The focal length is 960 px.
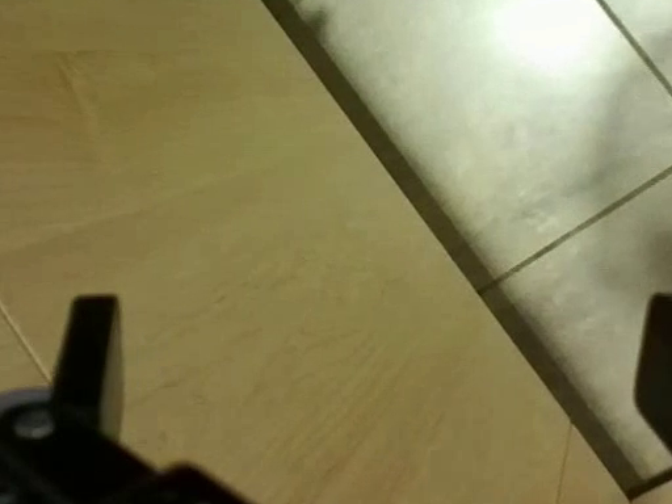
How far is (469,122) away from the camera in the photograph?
37.48 inches

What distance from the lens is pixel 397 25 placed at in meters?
0.957

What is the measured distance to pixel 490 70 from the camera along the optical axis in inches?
36.99

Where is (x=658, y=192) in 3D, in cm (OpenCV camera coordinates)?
(28.6, -5.5, 91.5)

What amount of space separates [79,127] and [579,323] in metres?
0.617

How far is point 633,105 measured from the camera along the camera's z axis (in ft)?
2.988

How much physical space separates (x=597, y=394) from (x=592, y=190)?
0.635 feet

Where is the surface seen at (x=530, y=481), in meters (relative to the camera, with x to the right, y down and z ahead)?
(0.128, 0.153, 0.671)

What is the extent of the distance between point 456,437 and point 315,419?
0.515 feet

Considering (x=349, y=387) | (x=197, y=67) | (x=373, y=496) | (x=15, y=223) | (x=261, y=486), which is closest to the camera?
(x=15, y=223)

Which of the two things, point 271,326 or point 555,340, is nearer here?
point 271,326

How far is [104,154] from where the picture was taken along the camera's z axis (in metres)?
0.469

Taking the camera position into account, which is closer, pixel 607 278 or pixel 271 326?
pixel 271 326

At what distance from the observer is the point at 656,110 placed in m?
0.906

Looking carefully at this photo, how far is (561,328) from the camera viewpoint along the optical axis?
0.958 m

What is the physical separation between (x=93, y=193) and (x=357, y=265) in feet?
0.859

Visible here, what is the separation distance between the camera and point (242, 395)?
43.5 cm

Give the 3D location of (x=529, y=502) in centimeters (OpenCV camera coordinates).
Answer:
(12.2, 16.1, 64.6)

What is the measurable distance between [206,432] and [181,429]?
0.055 feet

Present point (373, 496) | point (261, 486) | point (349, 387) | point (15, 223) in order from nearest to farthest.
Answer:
point (15, 223)
point (261, 486)
point (373, 496)
point (349, 387)

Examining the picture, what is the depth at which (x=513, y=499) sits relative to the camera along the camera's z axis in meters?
0.624

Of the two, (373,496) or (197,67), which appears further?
(197,67)

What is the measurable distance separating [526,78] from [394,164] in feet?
0.486
